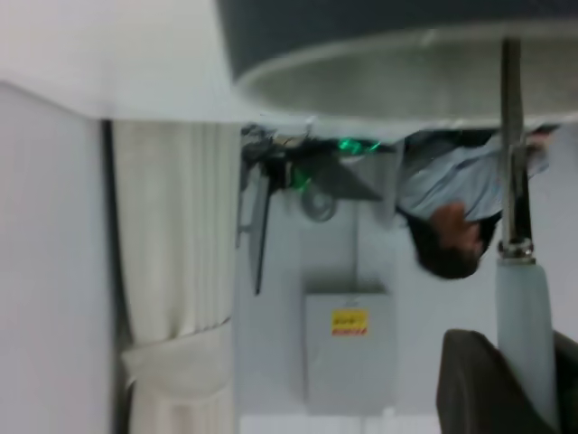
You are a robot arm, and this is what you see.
As the crow flies, the surface at (390, 316) to the surface at (209, 202) is 9 ft.
Along the camera's viewing axis, the surface at (296, 344) is 12 ft out.
The scene depth at the surface at (575, 250) is 10 ft.
The front-to-back separation from the surface at (209, 202) back to the surface at (390, 316) is 9 ft.
Looking at the surface at (166, 38) and the surface at (307, 314), the camera sits closer to the surface at (166, 38).
The distance separating the surface at (307, 314) and the surface at (251, 150) is roughly 6 ft.
Looking through the camera, the surface at (251, 150) is about 7 ft away.
Between the surface at (166, 38) and the surface at (296, 344), the distance is 11 ft.
